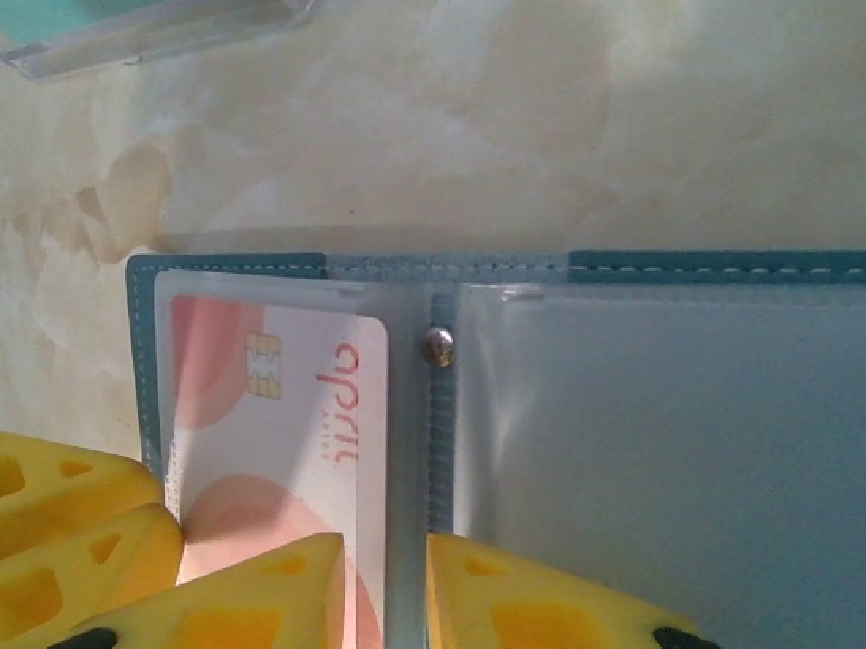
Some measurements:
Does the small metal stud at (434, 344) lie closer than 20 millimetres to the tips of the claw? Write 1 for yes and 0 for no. 0
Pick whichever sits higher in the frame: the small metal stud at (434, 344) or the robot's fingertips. the small metal stud at (434, 344)
